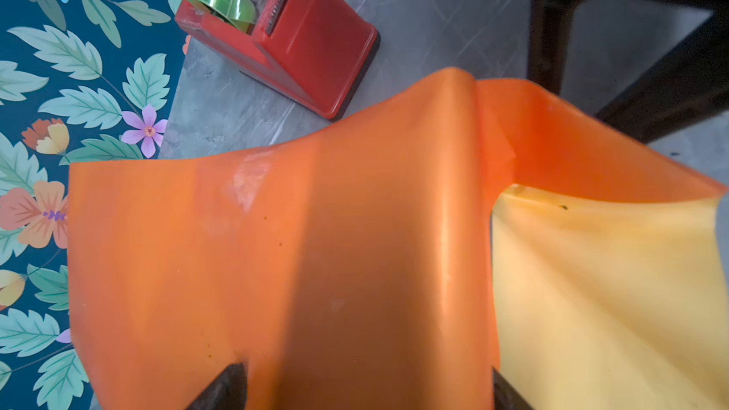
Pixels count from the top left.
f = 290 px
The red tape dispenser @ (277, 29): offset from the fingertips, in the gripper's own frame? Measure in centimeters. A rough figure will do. Left 4 centimeters, up 10 centimeters, forward 12 centimeters.
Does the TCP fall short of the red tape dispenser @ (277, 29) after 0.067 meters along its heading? Yes.
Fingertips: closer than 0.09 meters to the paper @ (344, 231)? Yes.
